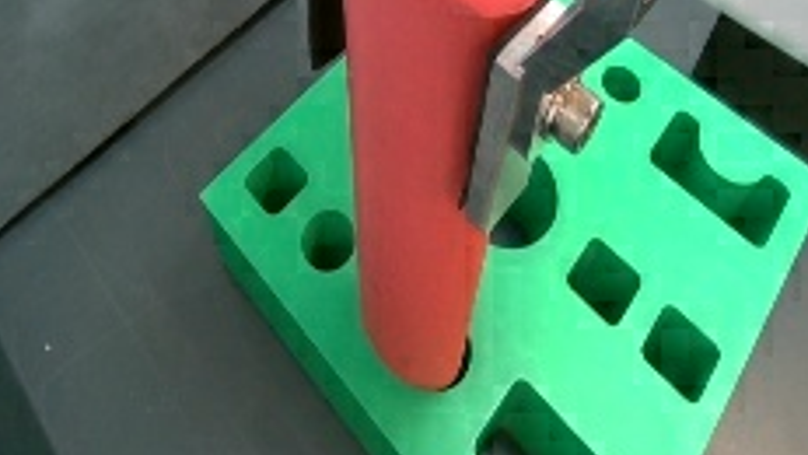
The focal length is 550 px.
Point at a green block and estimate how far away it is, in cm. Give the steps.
Position in the image: (631, 288)
Opposite edges: (365, 442), (760, 136)
Apparent span = √((760 − 365)² + (442 − 136)²) = 500 px
True span ≈ 24.0 cm
Distance from the camera = focal length × true span / apparent span = 550 × 24.0 / 500 = 26.4 cm
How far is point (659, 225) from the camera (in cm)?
26.7
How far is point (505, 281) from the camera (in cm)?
25.6
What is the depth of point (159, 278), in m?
0.317
